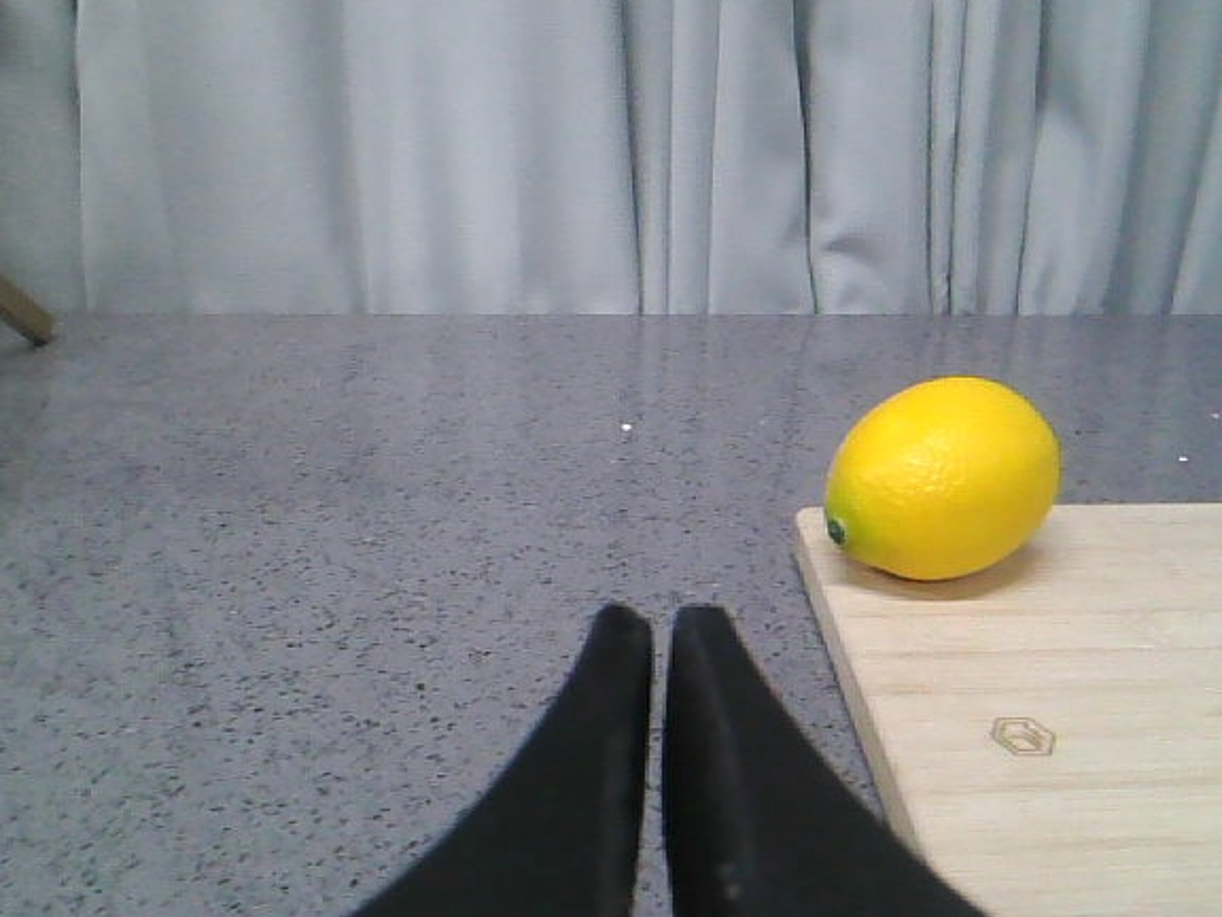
the lemon near (943, 480) measured width ... 7.9 cm
the lemon near (943, 480) depth (from camera) ... 34.0 cm
